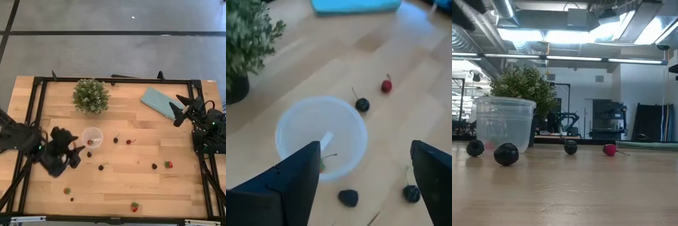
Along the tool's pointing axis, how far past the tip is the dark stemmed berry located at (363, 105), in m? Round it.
Roughly 0.24 m.
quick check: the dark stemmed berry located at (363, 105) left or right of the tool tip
Right.
